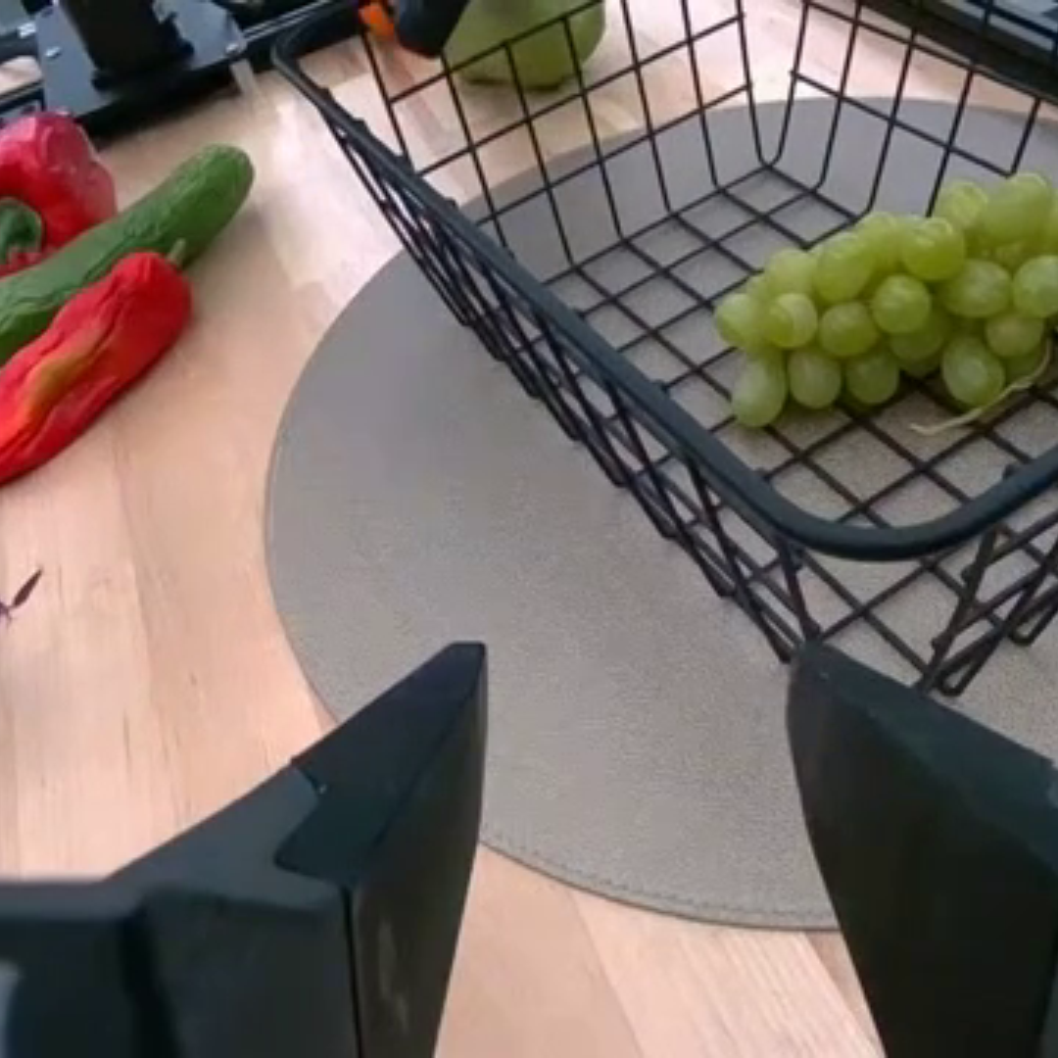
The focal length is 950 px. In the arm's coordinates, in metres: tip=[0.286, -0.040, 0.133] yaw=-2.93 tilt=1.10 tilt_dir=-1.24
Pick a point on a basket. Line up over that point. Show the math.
Basket: at (862, 539)
Spot straight below the gripper: (749, 1008)
Offset right in the picture ~ 0.028 m
Offset up in the picture ~ 0.027 m
Picture right, in the arm's axes = (cos(yaw), sin(yaw)) = (cos(-2.93), sin(-2.93)) = (-0.978, -0.210)
Picture up, in the arm's axes = (-sin(yaw), cos(yaw)) = (0.210, -0.978)
Move = offset right * picture right + offset up * picture up = 0.028 * (-0.978, -0.210) + 0.027 * (0.210, -0.978) = (-0.022, -0.032) m
New position = tip + move = (0.286, -0.040) + (-0.022, -0.032) = (0.264, -0.072) m
Distance to move = sqrt((-0.022)**2 + (-0.032)**2) = 0.039 m
Lined up before the move (within 0.02 m)? 0.039 >= 0.02, so no
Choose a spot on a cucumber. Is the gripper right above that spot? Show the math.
Cucumber: at (183, 210)
Spot straight below the gripper: (749, 1008)
Offset right in the picture ~ -0.215 m
Offset up in the picture ~ 0.346 m
Picture right, in the arm's axes = (cos(yaw), sin(yaw)) = (cos(-2.93), sin(-2.93)) = (-0.978, -0.210)
Picture up, in the arm's axes = (-sin(yaw), cos(yaw)) = (0.210, -0.978)
Move = offset right * picture right + offset up * picture up = -0.215 * (-0.978, -0.210) + 0.346 * (0.210, -0.978) = (0.283, -0.293) m
New position = tip + move = (0.286, -0.040) + (0.283, -0.293) = (0.569, -0.333) m
Distance to move = sqrt(0.283**2 + (-0.293)**2) = 0.407 m
Lined up (within 0.02 m)? 0.407 >= 0.02, so no
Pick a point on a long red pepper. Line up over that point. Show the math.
Long red pepper: at (119, 324)
Spot straight below the gripper: (749, 1008)
Offset right in the picture ~ -0.223 m
Offset up in the picture ~ 0.266 m
Picture right, in the arm's axes = (cos(yaw), sin(yaw)) = (cos(-2.93), sin(-2.93)) = (-0.978, -0.210)
Picture up, in the arm's axes = (-sin(yaw), cos(yaw)) = (0.210, -0.978)
Move = offset right * picture right + offset up * picture up = -0.223 * (-0.978, -0.210) + 0.266 * (0.210, -0.978) = (0.274, -0.213) m
New position = tip + move = (0.286, -0.040) + (0.274, -0.213) = (0.560, -0.253) m
Distance to move = sqrt(0.274**2 + (-0.213)**2) = 0.347 m
Lined up before the move (within 0.02 m)? 0.347 >= 0.02, so no
